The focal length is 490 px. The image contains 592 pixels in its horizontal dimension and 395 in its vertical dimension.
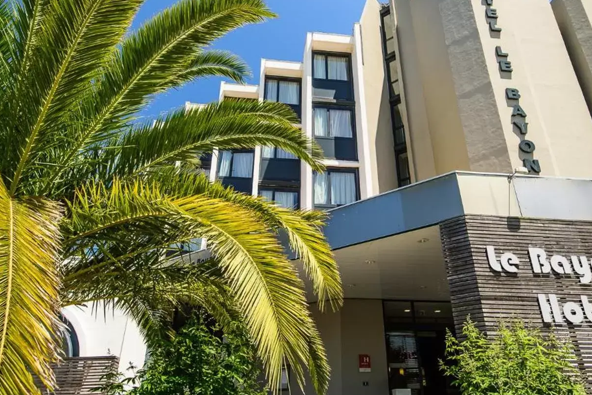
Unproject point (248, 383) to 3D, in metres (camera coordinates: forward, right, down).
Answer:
(6.71, -0.61, 2.44)

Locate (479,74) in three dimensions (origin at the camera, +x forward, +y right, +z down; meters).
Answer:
(16.56, 6.44, -4.33)

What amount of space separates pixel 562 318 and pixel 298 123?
15.2 metres

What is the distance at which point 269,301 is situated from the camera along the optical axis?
15.0ft

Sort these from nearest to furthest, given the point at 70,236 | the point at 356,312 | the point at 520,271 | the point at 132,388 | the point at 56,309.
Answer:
the point at 56,309, the point at 70,236, the point at 132,388, the point at 520,271, the point at 356,312

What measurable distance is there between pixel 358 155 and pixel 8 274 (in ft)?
64.2

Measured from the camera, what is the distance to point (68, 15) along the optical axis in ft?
15.7

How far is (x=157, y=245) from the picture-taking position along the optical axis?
19.9 feet

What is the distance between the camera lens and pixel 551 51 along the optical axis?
59.0ft

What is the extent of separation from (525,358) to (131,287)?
209 inches

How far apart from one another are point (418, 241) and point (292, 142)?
5.52 metres

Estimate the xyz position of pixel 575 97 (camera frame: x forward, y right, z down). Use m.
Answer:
(17.08, 10.21, -3.65)

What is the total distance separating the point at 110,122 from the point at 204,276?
2418mm

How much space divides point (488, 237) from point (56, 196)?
799 centimetres

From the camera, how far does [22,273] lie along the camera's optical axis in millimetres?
3659

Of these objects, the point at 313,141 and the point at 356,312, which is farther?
the point at 356,312

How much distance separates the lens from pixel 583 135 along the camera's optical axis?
643 inches

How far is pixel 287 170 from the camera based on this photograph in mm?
23645

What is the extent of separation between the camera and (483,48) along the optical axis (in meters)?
16.7

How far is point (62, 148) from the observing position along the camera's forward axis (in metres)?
5.94

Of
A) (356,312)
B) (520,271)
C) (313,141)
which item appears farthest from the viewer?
(356,312)

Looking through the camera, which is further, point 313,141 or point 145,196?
point 313,141

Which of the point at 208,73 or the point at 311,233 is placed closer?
the point at 311,233
